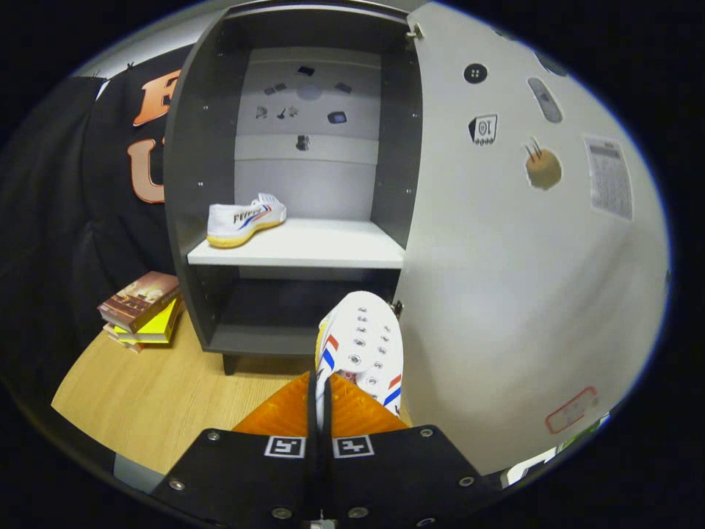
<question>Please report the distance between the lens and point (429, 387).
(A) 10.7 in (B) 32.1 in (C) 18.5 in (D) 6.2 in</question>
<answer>(A)</answer>
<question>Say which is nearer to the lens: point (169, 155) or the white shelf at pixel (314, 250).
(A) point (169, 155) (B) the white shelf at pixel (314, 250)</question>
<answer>(A)</answer>
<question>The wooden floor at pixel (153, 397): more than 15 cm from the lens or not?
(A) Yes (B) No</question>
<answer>(A)</answer>
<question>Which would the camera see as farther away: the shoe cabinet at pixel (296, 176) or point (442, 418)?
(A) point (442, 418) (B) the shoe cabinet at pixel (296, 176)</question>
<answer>(B)</answer>
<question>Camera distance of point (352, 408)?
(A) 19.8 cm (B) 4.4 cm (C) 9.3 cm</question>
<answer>(C)</answer>
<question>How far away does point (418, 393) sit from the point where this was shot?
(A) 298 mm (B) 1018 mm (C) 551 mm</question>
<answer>(A)</answer>
